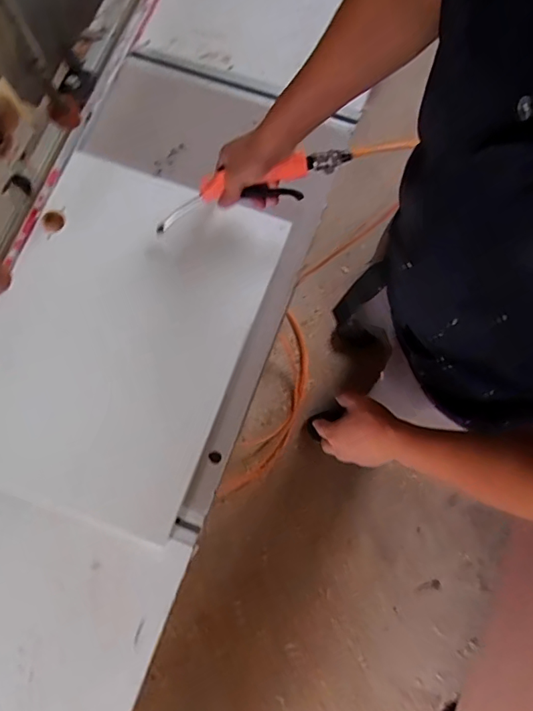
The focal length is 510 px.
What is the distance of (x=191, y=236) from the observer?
742 mm

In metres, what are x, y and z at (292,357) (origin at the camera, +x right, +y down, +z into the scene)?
(0.076, 0.005, 1.499)

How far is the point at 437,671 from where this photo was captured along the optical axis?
131.0 cm

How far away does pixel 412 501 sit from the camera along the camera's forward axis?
1.408 meters

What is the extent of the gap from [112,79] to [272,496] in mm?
1061

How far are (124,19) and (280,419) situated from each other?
39.42 inches

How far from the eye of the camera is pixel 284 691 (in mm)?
1311

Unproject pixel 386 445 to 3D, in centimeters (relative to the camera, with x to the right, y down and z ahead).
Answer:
(13.9, 10.5, 59.0)

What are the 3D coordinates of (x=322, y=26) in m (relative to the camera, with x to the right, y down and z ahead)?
(0.095, -0.557, 0.860)

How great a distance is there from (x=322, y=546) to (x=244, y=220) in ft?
3.245

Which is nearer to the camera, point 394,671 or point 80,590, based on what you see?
point 80,590

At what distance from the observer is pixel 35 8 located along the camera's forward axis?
3.937 feet

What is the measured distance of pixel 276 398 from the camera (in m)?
1.472

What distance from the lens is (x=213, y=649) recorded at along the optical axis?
133.1 cm

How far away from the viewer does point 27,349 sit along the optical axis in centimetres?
72.4

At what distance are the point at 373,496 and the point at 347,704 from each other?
518 mm

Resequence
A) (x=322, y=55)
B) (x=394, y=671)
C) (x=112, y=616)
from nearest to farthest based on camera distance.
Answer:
(x=322, y=55), (x=112, y=616), (x=394, y=671)

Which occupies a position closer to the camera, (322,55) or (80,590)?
(322,55)

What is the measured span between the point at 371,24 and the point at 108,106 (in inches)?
19.56

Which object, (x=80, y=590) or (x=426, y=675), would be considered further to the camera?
(x=426, y=675)

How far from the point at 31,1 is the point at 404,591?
1721mm

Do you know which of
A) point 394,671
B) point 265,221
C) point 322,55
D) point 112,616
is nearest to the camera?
point 322,55

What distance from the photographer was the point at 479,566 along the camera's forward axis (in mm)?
1347
